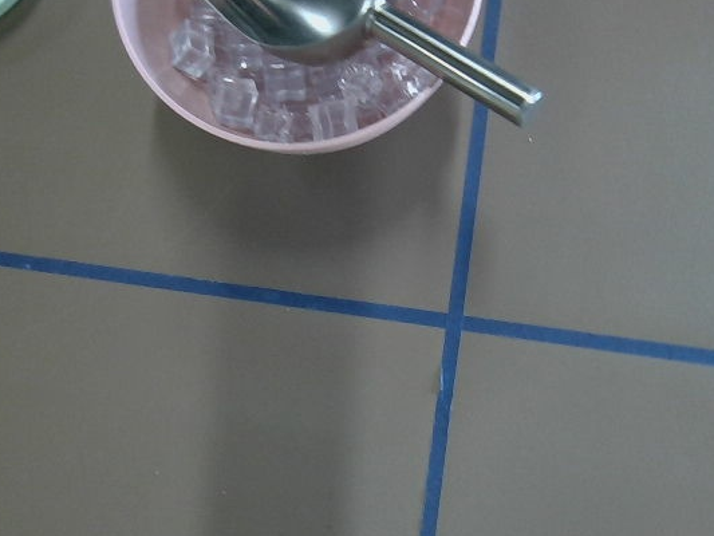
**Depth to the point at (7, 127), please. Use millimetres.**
It's roughly 430 mm from the lens.

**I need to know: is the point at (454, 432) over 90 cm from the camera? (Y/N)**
N

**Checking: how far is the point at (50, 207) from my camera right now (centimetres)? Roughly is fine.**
Maybe 42 cm.

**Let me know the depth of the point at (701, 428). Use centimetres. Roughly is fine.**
About 39 cm from the camera.

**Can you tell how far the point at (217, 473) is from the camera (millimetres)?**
Roughly 407 mm.

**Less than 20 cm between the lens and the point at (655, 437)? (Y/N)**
N

